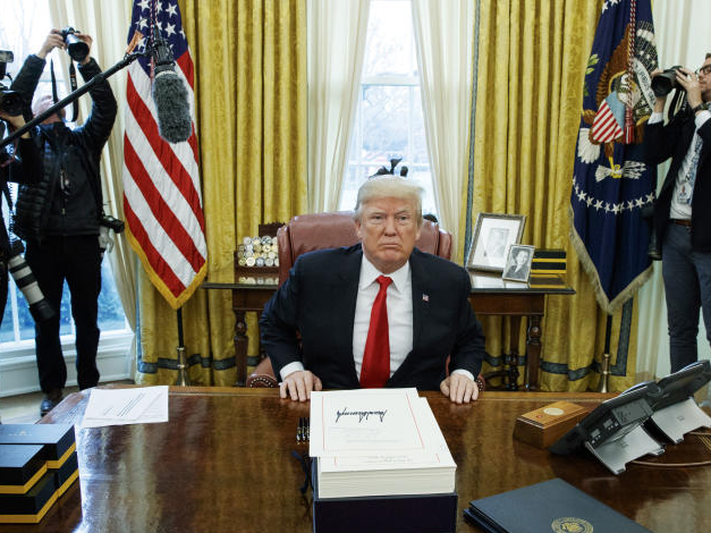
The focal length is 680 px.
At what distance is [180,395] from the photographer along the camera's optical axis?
1.68m

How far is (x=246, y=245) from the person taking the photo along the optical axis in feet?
10.8

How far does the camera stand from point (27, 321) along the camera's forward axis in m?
3.67

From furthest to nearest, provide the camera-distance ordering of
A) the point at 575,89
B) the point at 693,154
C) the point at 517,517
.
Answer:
the point at 575,89 > the point at 693,154 > the point at 517,517

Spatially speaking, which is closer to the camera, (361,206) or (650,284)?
(361,206)

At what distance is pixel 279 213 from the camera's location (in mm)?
3514

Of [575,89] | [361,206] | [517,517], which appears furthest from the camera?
[575,89]

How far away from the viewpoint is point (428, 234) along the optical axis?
2516mm

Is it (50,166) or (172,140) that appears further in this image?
(50,166)

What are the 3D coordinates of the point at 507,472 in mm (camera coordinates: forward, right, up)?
(1264, 285, -386)

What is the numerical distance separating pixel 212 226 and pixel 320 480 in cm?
261

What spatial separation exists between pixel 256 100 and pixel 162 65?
1.98m

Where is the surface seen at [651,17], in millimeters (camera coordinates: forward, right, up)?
(3091, 1357, 1140)

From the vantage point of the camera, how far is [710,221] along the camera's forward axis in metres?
2.65

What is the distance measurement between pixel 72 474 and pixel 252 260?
2080 mm

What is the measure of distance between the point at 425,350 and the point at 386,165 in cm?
197

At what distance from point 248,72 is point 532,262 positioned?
1669mm

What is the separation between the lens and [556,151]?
3.37 m

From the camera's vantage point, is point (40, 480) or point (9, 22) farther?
point (9, 22)

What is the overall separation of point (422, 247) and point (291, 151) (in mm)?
1244

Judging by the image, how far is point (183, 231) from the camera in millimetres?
3366

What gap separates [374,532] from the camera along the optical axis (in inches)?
41.4

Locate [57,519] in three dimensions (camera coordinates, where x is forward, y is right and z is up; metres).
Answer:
(1.12, -0.48, -0.41)
